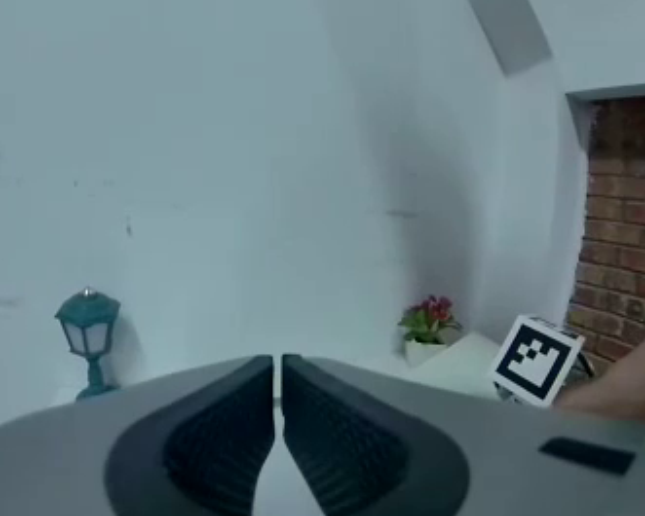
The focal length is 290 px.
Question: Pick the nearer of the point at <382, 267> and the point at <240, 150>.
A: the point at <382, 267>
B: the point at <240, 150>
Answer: B

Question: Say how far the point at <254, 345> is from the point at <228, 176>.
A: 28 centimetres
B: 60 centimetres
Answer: A

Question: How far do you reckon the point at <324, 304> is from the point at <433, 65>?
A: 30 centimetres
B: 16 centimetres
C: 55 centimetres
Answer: C

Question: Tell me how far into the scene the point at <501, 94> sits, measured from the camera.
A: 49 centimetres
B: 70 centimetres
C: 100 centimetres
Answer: B

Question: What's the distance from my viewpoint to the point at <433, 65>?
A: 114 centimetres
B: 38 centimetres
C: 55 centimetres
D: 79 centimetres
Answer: C

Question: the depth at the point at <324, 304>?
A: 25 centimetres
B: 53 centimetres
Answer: B

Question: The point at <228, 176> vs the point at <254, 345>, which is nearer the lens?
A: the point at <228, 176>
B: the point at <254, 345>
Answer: A

